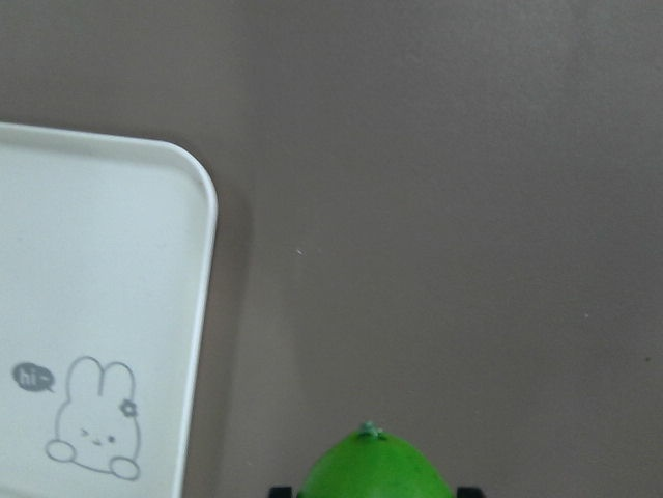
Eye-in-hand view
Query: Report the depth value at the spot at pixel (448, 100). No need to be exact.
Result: ~24 cm
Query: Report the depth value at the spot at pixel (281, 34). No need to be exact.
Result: ~25 cm
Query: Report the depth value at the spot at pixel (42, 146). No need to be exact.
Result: ~28 cm
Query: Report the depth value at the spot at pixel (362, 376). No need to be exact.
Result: ~24 cm
